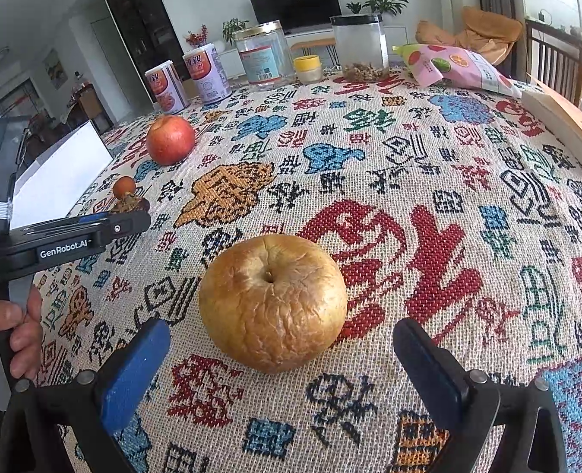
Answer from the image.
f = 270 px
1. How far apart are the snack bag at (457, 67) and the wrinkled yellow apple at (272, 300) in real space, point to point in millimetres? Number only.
421
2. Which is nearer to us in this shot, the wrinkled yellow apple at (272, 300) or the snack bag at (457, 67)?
wrinkled yellow apple
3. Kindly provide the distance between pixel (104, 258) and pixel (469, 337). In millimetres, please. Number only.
309
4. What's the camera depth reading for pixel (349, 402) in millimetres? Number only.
107
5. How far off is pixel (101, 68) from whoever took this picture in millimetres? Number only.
2881
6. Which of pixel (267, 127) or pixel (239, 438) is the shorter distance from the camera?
pixel (239, 438)
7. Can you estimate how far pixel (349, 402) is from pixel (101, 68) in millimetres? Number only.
5062
